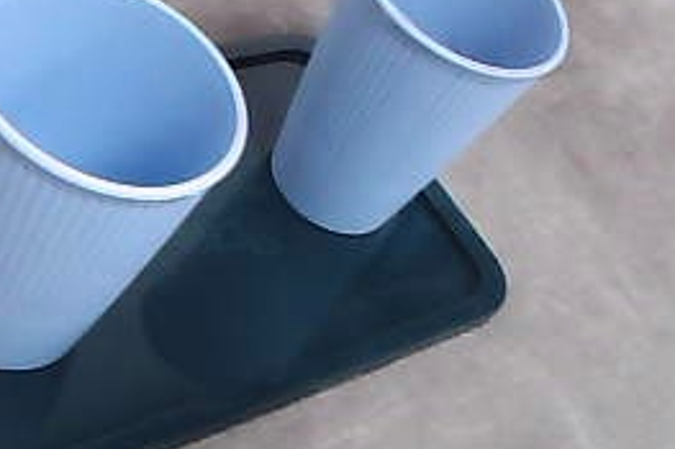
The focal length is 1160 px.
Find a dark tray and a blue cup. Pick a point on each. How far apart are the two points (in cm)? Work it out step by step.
Dark tray: at (263, 309), depth ≈ 43.6 cm
Blue cup: at (360, 124), depth ≈ 42.4 cm
Offset across the image ≈ 7.6 cm
Depth offset = 43.6 - 42.4 = 1.2 cm
Total distance = √(offset across the image² + depth offset²) = √(7.6² + 1.2²) = 7.7 cm
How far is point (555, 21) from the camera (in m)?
0.421
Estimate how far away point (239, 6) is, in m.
0.543
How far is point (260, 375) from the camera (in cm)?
41.7
